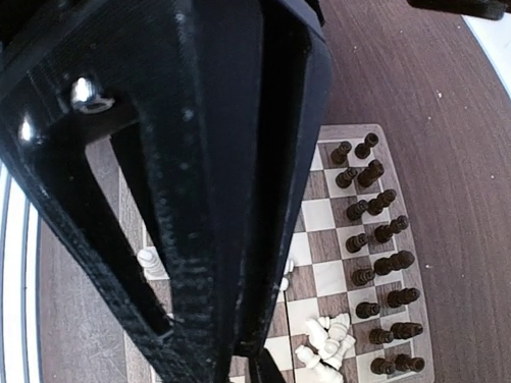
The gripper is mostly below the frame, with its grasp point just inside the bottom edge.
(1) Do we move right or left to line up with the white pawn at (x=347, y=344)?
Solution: right
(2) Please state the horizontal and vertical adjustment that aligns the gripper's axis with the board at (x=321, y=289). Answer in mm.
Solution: right: 91 mm and down: 119 mm
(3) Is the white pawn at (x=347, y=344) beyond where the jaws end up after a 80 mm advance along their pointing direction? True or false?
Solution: true
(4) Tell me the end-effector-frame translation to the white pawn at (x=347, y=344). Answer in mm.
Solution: right: 108 mm, down: 145 mm and forward: 118 mm
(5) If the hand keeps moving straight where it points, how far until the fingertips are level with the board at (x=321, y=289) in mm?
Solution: 164 mm
